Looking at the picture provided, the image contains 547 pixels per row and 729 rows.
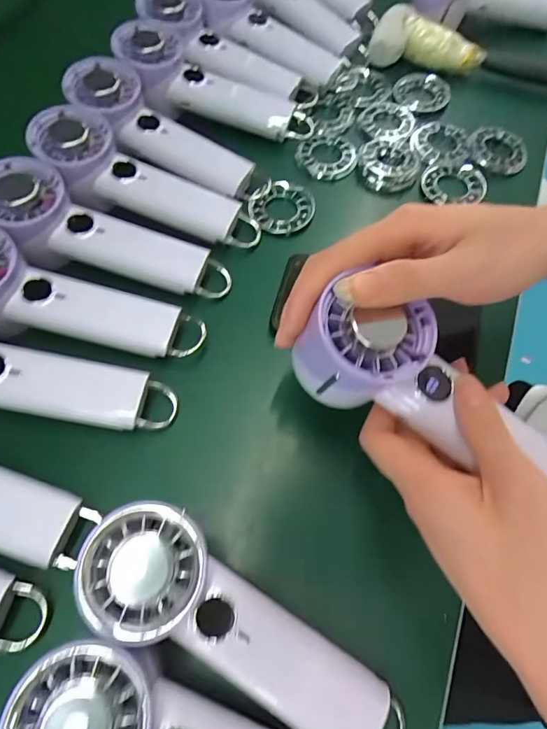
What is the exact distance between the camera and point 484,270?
0.20 meters

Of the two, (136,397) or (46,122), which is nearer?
(136,397)

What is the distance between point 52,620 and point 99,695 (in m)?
0.08

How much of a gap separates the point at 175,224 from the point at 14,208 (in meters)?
0.12

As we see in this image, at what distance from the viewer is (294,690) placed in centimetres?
21.6

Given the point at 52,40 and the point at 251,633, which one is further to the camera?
the point at 52,40

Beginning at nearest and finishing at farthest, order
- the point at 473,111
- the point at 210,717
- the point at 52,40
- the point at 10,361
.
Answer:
1. the point at 210,717
2. the point at 10,361
3. the point at 473,111
4. the point at 52,40

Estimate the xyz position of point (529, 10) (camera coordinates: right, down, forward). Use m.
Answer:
(0.328, -0.454, 0.543)

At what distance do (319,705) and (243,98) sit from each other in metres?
0.48

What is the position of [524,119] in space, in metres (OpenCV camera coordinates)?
(0.306, -0.298, 0.515)

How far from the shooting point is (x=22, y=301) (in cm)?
29.4

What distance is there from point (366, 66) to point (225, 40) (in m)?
0.16

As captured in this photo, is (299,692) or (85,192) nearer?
(299,692)

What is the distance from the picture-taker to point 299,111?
1.414ft

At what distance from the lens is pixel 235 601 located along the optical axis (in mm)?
226

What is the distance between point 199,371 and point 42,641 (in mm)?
189

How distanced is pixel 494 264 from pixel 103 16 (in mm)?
1216

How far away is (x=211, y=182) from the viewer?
39.0 centimetres

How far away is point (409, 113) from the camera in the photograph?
44.5cm

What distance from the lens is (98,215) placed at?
0.33m

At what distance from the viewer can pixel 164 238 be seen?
0.34 m

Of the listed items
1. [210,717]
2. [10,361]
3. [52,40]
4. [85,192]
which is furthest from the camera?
[52,40]

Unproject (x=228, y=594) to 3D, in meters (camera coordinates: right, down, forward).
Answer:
(-0.024, 0.122, 0.227)
